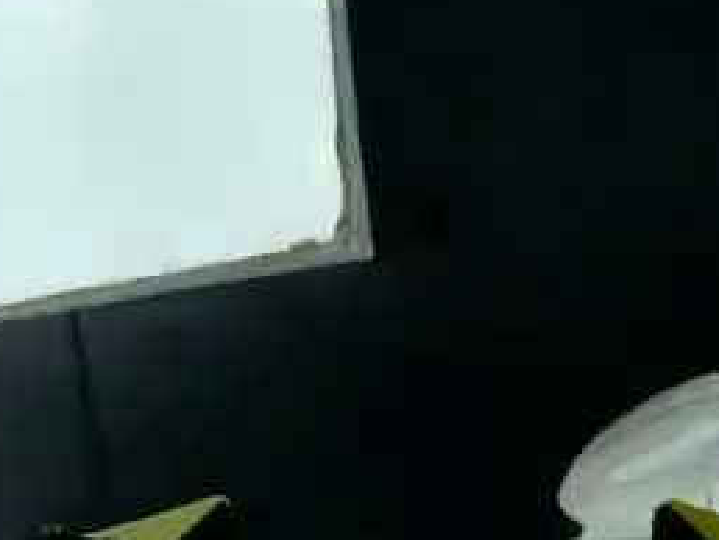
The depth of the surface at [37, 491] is 0.382 metres.
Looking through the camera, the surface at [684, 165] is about 0.332 metres away.
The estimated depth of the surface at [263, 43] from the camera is 0.360 metres.
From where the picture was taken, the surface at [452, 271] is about 0.348 metres away.
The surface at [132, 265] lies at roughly 0.367 metres from the camera.
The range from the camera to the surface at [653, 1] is 0.334 metres.
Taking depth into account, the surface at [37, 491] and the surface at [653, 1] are 0.569 metres apart.
